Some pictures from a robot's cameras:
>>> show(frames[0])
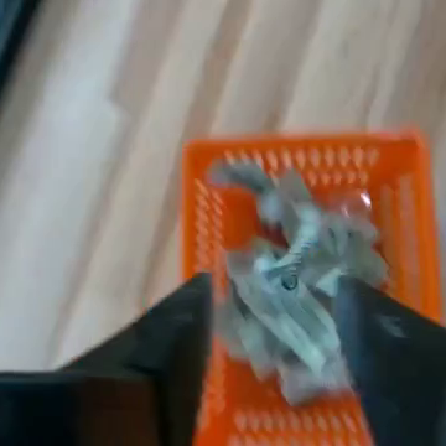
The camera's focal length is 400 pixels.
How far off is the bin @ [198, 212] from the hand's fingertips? Approximately 9.6 cm.
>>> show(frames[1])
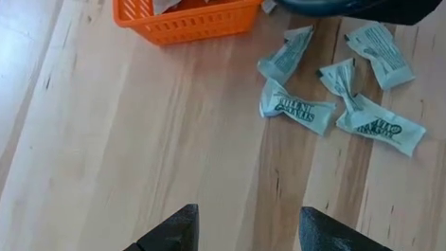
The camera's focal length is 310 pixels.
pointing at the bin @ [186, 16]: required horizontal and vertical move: Jog 3.9 cm left and 8.4 cm up.
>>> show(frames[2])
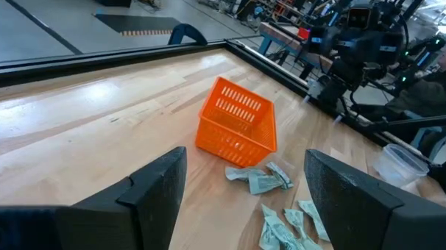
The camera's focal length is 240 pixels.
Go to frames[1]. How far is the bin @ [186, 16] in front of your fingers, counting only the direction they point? Around 15.0 cm to go.
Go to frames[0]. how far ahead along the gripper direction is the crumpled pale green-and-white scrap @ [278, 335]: Approximately 7.3 cm.
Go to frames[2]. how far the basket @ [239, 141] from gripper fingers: Around 19.9 cm, I'd say.
